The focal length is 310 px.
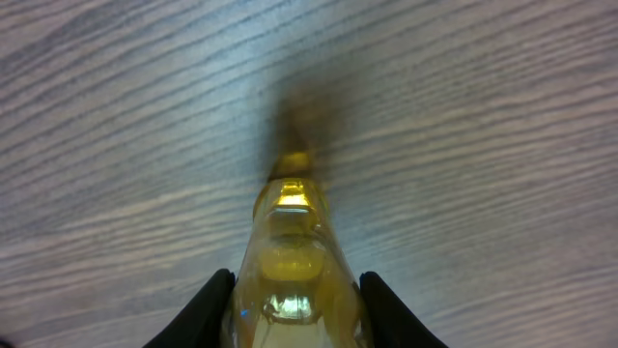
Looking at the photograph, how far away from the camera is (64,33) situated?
0.600 ft

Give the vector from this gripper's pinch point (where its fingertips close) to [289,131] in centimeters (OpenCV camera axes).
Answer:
(-1.1, -6.2, 11.2)

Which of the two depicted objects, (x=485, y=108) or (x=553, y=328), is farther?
(x=553, y=328)

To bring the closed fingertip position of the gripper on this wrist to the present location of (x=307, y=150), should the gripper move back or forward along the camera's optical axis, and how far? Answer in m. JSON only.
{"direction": "forward", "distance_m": 0.117}

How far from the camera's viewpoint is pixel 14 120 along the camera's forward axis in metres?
0.198

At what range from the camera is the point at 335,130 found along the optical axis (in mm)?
208

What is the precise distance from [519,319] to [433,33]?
0.251 metres

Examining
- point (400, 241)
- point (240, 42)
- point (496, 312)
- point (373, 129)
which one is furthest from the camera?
point (496, 312)

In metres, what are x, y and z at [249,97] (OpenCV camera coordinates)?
(-0.036, -0.048, 0.199)

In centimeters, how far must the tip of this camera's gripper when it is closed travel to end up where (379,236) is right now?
15.2

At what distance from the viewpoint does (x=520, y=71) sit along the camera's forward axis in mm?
200

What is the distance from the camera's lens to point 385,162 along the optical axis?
0.712ft

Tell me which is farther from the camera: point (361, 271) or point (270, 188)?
point (361, 271)

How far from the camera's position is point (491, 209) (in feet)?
0.763

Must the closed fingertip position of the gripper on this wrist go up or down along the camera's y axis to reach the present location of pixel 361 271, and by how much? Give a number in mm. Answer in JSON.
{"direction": "down", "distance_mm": 43}

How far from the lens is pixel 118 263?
0.771ft

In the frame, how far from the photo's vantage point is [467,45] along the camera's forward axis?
7.65 inches

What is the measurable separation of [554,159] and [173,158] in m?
0.267

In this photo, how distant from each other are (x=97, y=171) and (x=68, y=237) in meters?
0.059

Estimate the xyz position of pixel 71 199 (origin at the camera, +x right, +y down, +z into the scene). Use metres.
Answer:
(-0.164, 0.019, 0.217)

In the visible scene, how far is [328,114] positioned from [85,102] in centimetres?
15.5

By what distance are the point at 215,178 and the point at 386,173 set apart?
4.67 inches

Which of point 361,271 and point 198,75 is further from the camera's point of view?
point 361,271

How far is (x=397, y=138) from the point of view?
8.33 inches

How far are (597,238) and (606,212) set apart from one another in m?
0.023

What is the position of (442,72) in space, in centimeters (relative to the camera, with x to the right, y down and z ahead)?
(8.7, -6.4, 19.9)

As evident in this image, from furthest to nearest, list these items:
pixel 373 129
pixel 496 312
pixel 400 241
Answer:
pixel 496 312 > pixel 400 241 > pixel 373 129
